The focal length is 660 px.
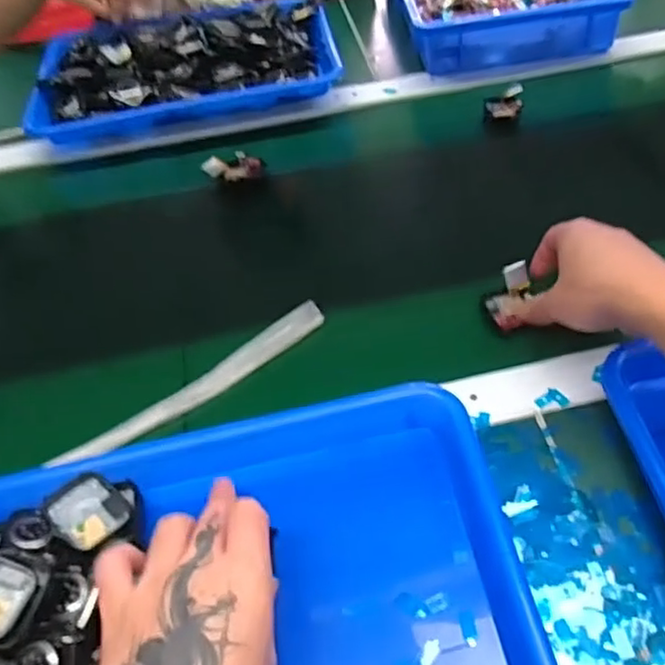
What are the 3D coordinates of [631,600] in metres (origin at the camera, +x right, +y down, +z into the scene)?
(0.164, 0.147, 0.339)

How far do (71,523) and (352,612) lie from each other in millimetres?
170

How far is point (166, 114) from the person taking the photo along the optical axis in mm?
704

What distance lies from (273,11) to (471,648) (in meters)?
0.742

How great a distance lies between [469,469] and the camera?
0.382 metres

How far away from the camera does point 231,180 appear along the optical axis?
2.147ft

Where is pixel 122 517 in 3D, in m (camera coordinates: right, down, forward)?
(-0.121, 0.109, 0.400)

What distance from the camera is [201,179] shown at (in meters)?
0.653

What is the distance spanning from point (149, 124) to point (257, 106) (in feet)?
0.372

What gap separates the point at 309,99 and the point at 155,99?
16.0 cm

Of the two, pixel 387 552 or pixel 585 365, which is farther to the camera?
pixel 585 365

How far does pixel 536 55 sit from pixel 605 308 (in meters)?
0.457

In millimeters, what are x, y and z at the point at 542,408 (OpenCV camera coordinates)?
(142, 52, 429)

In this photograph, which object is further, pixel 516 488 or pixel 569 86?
pixel 569 86

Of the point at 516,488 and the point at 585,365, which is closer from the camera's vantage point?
the point at 516,488

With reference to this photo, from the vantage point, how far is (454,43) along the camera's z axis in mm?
701

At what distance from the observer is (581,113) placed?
73.7 centimetres

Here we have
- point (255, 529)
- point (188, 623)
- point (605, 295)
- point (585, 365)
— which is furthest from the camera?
point (585, 365)

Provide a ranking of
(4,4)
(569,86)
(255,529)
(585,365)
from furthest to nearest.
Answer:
(4,4)
(569,86)
(585,365)
(255,529)

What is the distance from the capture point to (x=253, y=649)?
0.294 metres

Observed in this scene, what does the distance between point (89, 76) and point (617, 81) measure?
587mm

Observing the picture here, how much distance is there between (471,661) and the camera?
33.3cm

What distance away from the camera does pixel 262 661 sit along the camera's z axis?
29.5 centimetres
